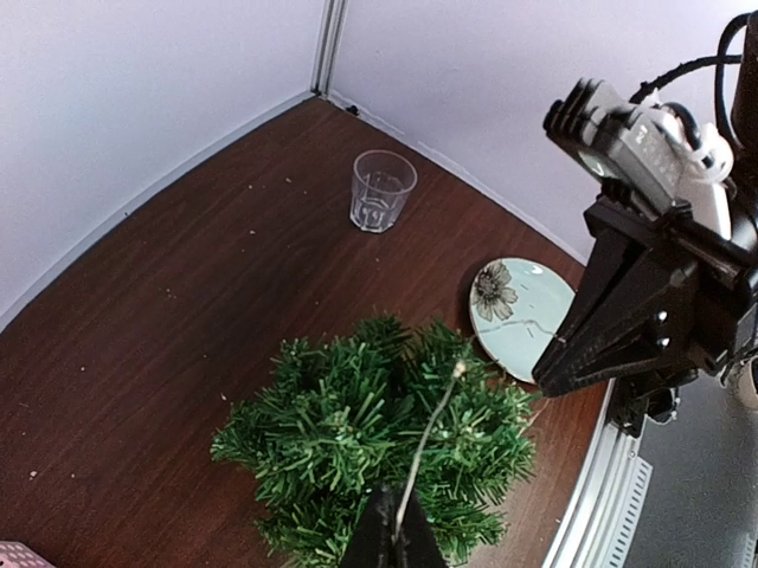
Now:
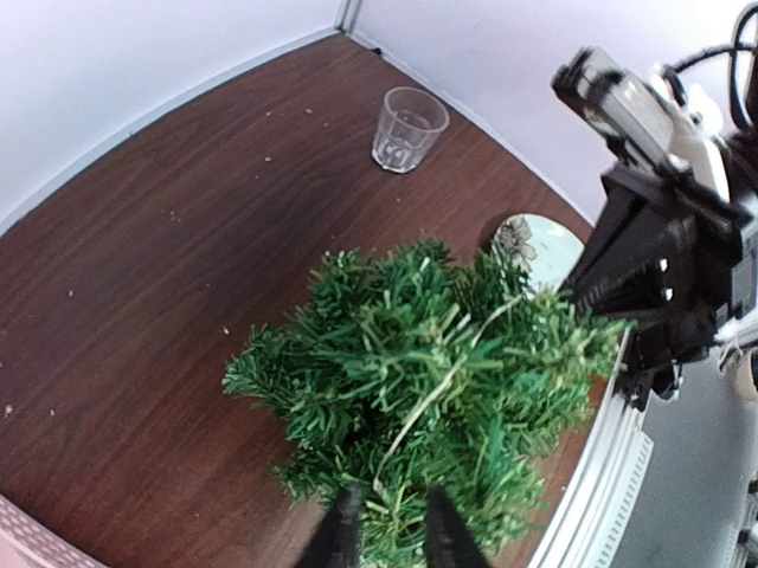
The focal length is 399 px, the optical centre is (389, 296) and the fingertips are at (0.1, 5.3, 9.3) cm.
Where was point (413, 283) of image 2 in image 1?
[352, 366]
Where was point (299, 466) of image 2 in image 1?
[275, 519]
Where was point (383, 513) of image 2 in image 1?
[330, 558]
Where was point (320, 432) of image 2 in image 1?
[280, 494]
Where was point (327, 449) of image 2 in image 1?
[289, 506]
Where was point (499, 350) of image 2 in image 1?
[395, 433]
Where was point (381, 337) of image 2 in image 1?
[316, 420]
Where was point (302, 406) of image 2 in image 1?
[265, 473]
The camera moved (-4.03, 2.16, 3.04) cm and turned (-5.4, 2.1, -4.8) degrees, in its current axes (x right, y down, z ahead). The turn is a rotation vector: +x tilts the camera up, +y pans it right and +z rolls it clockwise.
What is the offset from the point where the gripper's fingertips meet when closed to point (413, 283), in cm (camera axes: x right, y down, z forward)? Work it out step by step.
Match in image 1: (352, 366)
Lens distortion: small
With the camera's turn undone = (352, 366) rotated by (5.4, -2.1, 4.8) degrees = (334, 324)
Disparity in x = 334 - 413 = -79 px
Pixels from centre = 334 - 389 = -55 px
Depth = (focal length · move right - pixels from centre · move ahead) / disparity = (399 · (-4.03) - (-55) · 3.04) / (-79) = (-1607.97 - (-167.2)) / (-79) = -1440.77 / (-79) = 18.2 cm
Right of the camera = (x - centre x) · depth / focal length = (413 - 389) · 18.2 / 399 = 1.1 cm
Down from the camera = (y - centre y) · depth / focal length = (283 - 296) · 18.2 / 399 = -0.6 cm
From the fingertips = (right, down, depth) - fingertips = (1.1, -0.6, 18.2) - (0.1, 5.3, 9.3) = (1.0, -5.9, 8.9) cm
Between the fingers? no
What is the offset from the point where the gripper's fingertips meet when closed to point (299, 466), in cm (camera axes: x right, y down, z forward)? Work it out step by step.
Match in image 1: (275, 519)
Lens distortion: too large to triangulate
Depth ≈ 17.6 cm
Right of the camera ≈ -4.3 cm
Down from the camera ≈ 8.2 cm
From the fingertips = (right, down, depth) - fingertips = (-4.3, 8.2, 17.6) - (0.1, 5.3, 9.3) = (-4.4, 2.9, 8.3) cm
Between the fingers? no
